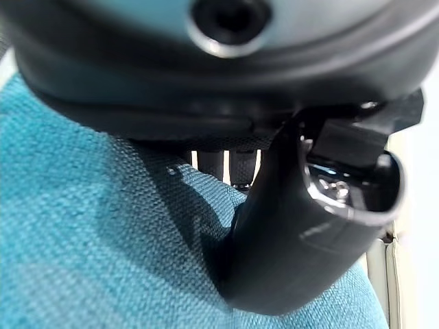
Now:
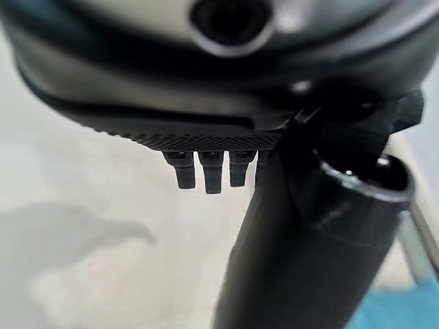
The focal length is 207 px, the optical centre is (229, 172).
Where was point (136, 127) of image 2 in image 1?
on the gripper
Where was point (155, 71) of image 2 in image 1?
on the gripper
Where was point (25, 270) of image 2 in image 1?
hidden
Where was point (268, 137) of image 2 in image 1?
on the gripper
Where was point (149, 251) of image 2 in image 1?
hidden
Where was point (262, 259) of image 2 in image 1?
on the gripper
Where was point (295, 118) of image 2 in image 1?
on the gripper
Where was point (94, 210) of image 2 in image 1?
hidden
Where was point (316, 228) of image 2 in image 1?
on the gripper
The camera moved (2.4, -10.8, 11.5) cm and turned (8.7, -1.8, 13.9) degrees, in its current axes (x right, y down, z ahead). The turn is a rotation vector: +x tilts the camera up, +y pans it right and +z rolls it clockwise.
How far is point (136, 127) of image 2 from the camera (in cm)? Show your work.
Same point in image 1: it moves with the camera, so can't triangulate
Estimated depth ≈ 7.5 cm
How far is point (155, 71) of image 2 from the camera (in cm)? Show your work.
Same point in image 1: it moves with the camera, so can't triangulate
Estimated depth ≈ 5.4 cm
